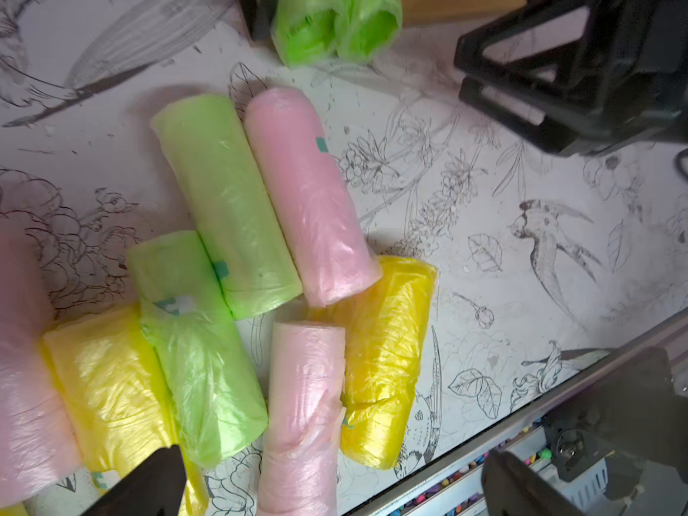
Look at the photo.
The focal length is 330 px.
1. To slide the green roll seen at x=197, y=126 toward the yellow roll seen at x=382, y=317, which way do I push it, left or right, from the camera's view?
right
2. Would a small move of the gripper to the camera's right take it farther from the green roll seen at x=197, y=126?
yes
